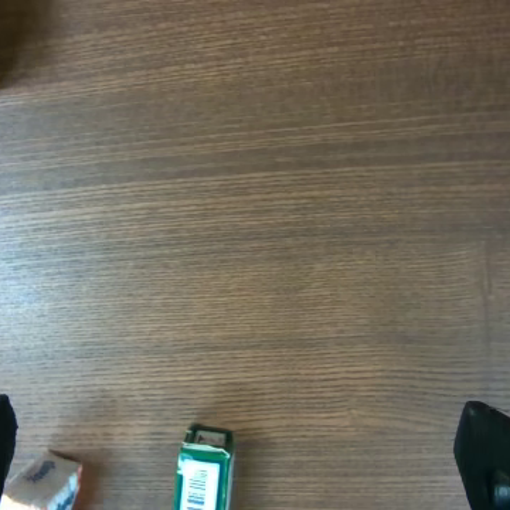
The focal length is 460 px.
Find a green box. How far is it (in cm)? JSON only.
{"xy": [206, 452], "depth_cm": 22.9}
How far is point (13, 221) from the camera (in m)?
0.274
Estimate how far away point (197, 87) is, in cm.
26.7
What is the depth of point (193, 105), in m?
0.267
